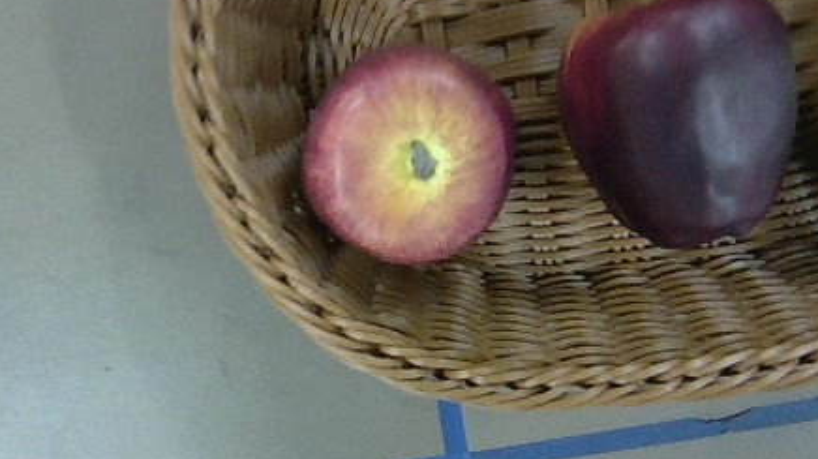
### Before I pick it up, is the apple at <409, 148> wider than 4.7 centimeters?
Yep.

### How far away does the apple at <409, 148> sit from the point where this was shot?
0.28 meters.

